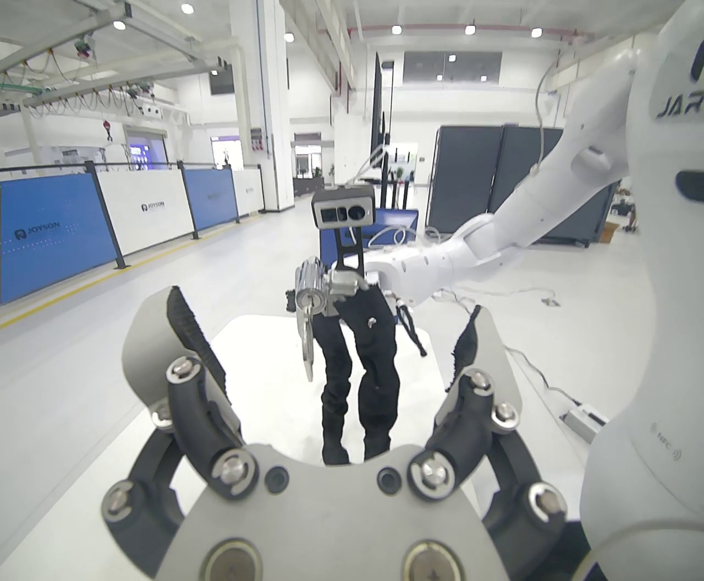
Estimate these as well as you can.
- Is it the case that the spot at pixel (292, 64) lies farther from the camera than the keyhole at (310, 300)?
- yes
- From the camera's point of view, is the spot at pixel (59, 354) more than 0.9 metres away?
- yes
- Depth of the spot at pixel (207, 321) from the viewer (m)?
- 1.96 metres
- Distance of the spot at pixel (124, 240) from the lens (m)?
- 2.98 metres
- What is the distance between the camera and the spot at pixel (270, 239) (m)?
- 4.05 metres
